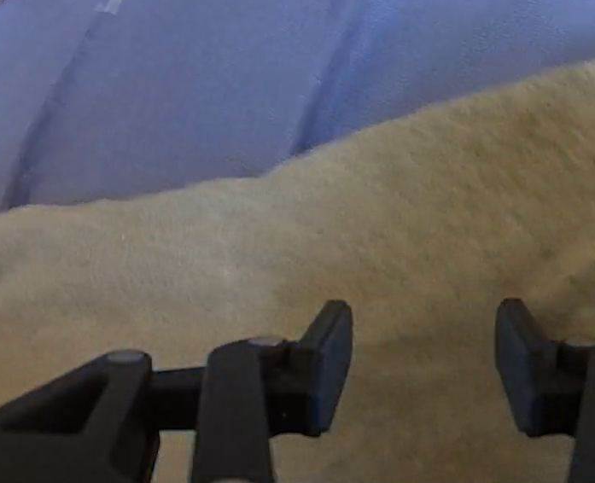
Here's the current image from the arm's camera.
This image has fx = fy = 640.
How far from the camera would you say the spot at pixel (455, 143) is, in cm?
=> 19.5
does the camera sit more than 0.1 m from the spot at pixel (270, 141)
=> yes
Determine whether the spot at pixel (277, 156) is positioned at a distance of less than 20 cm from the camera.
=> no
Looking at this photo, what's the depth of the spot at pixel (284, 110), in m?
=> 0.316
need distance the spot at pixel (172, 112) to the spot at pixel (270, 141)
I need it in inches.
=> 4.1
